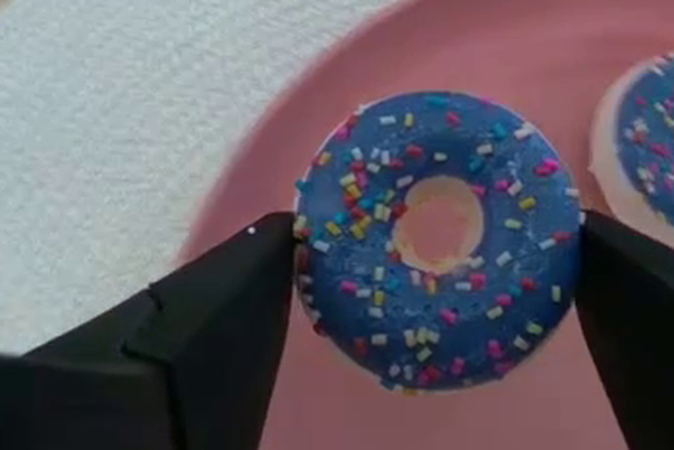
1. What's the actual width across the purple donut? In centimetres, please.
4.2 cm
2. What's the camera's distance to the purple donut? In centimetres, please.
10.0 cm
